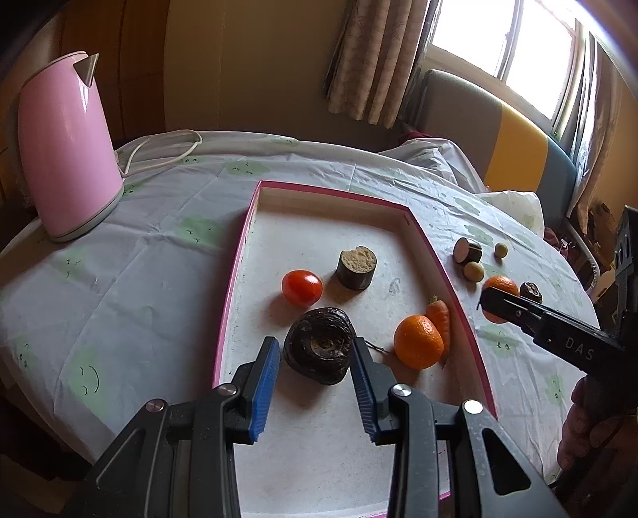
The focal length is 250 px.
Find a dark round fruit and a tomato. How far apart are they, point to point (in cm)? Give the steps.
Dark round fruit: pixel (320, 351), depth ~ 14.4 cm
Tomato: pixel (302, 288), depth ~ 17.6 cm
Difference across the image ~ 3.9 cm
Depth difference = 17.6 - 14.4 = 3.2 cm
Distance = sqrt(difference across the image**2 + depth difference**2) = sqrt(3.9**2 + 3.2**2) = 5.0 cm
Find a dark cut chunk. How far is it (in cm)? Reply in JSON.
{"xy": [356, 269], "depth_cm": 19.9}
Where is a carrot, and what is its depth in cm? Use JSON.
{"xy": [441, 319], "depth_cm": 19.1}
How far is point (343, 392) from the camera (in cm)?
15.2
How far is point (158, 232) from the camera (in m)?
0.221
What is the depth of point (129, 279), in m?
0.178
